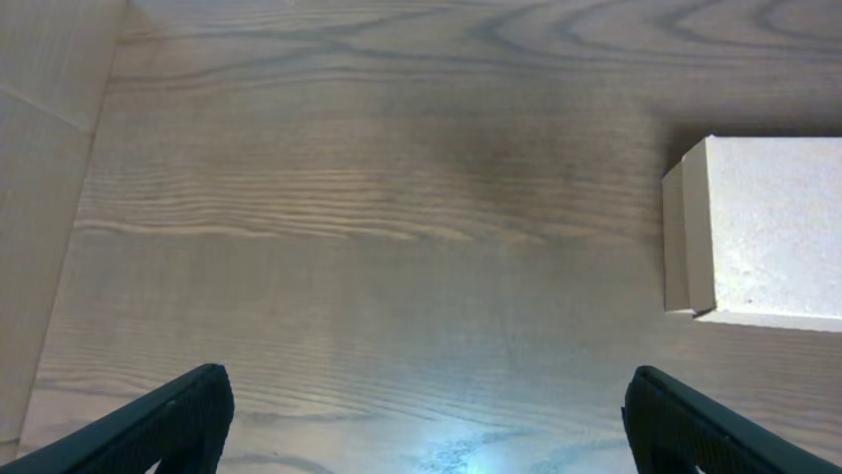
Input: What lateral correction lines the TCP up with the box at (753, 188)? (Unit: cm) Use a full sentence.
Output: The side-to-side move that centers the gripper on the box at (753, 188) is 24.7 cm to the right.
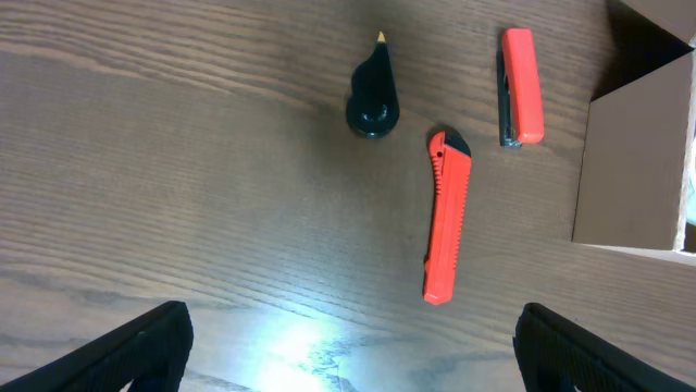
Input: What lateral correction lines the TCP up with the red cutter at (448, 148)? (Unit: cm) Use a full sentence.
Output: The side-to-side move that centers the gripper on the red cutter at (448, 148) is 8.5 cm to the right.
